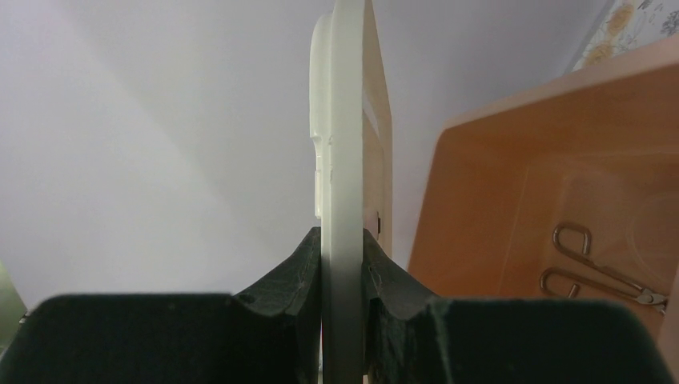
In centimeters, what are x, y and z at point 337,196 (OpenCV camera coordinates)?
(-0.2, 0.0, 10.3)

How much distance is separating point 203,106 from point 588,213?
0.491 metres

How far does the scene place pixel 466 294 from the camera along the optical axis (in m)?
0.381

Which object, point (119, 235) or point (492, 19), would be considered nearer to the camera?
point (492, 19)

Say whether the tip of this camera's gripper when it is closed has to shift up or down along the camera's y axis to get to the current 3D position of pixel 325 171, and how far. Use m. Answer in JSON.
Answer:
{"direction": "up", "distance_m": 0.026}

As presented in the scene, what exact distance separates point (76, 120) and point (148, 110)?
0.417 feet

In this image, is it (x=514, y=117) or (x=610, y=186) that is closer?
(x=514, y=117)

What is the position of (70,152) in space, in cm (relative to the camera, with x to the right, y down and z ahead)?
(-45.2, -7.2, 56.7)

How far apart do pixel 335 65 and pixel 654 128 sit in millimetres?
204

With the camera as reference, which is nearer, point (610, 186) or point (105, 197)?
point (610, 186)

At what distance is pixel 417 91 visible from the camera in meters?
0.463

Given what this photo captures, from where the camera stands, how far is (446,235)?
0.377 m

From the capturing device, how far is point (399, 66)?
0.444 m

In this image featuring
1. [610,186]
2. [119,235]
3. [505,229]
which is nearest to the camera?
[610,186]

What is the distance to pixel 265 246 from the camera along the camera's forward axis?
66.9 centimetres

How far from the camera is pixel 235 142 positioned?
1.739ft

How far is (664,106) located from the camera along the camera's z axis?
0.537 feet

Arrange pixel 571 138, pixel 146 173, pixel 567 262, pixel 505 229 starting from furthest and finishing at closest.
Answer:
pixel 146 173, pixel 505 229, pixel 567 262, pixel 571 138

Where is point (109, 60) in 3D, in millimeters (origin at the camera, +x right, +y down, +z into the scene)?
(-319, -185, 468)

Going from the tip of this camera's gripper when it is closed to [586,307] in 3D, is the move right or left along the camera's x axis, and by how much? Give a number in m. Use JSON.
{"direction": "right", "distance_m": 0.024}

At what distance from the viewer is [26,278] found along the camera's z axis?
2.623 feet

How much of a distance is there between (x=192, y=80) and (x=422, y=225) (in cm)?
36.5

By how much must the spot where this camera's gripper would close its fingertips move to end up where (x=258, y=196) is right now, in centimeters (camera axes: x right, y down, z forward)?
(-14.4, -1.8, 44.3)

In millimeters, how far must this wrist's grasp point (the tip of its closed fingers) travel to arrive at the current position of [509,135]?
225

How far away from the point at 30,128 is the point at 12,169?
0.379ft

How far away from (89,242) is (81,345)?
2.751 feet

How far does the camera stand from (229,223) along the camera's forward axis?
2.089ft
